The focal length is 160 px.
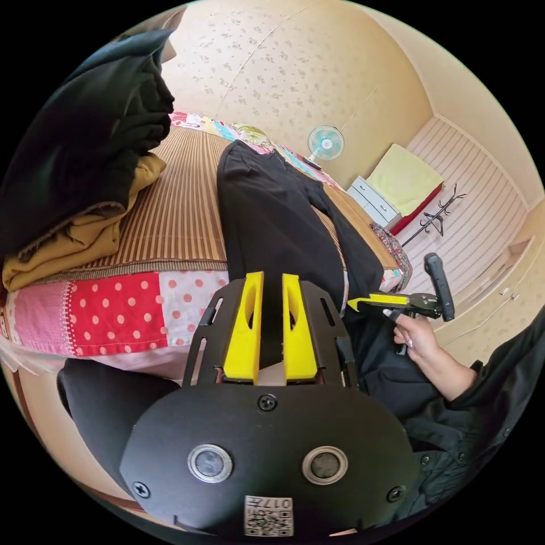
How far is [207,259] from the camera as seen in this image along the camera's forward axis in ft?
0.846

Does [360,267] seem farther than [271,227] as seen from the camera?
Yes

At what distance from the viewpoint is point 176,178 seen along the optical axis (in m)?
0.355

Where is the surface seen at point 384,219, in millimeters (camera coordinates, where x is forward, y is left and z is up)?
(2354, -1941, 1056)

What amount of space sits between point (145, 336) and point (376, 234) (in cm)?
157.8

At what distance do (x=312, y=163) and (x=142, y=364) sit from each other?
2438mm

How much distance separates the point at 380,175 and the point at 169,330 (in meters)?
3.717

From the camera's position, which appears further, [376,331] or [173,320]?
[376,331]

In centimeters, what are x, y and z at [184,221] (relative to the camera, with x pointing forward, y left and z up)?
(28.4, 18.6, 11.7)

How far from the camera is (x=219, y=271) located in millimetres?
267

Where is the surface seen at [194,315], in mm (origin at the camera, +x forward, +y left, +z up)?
(224, 124, -57)

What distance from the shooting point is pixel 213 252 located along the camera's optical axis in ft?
0.904

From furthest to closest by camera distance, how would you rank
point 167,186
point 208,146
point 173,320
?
point 208,146 > point 167,186 > point 173,320

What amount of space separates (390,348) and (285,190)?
742 millimetres

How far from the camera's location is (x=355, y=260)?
0.591 meters

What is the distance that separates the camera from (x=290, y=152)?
5.852 feet

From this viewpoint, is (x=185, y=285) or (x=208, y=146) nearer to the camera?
(x=185, y=285)

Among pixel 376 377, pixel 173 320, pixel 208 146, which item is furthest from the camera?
pixel 208 146

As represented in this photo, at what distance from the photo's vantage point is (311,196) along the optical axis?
78.4cm

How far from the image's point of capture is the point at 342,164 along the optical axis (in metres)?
2.289

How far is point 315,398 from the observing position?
0.048m

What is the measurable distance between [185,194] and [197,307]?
0.974ft
